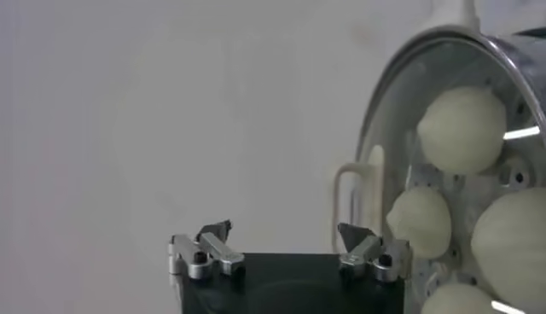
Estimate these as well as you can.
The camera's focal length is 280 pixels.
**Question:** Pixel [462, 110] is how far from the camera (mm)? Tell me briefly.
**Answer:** Pixel [462, 110] lies at roughly 237 mm from the camera.

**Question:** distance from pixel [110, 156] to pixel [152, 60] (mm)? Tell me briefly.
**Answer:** A string stretched from pixel [110, 156] to pixel [152, 60] would measure 211 mm.

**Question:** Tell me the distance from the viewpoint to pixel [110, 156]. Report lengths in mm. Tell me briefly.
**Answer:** Pixel [110, 156] lies at roughly 556 mm from the camera.

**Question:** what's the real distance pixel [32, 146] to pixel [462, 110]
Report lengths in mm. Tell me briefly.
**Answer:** Straight-line distance, pixel [32, 146] to pixel [462, 110]: 716 mm.

